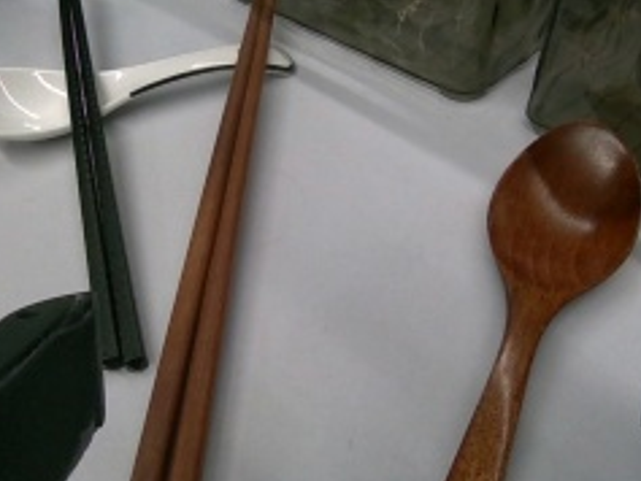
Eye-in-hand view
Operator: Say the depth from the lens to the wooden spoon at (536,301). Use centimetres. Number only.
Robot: 15.3
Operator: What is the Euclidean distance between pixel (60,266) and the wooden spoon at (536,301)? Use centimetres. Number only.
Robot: 14.5
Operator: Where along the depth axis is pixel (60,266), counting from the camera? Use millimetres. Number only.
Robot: 189
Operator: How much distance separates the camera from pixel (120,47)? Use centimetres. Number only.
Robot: 28.0
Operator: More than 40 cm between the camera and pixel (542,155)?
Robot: no
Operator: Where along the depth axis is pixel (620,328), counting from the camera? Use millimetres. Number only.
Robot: 158
